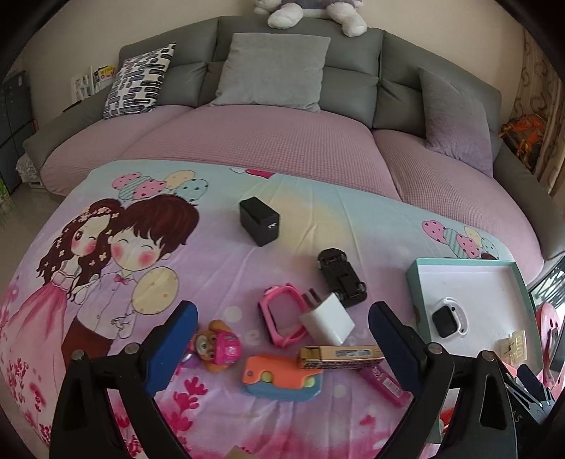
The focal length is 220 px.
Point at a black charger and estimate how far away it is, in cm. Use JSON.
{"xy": [260, 221], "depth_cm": 24.5}
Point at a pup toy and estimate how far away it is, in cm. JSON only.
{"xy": [219, 348], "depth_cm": 15.8}
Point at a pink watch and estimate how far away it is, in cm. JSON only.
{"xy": [281, 316], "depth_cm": 21.7}
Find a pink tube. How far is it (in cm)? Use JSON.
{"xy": [385, 383], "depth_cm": 16.2}
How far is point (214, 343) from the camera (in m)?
0.164
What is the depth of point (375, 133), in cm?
74.9
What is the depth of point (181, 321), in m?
0.090
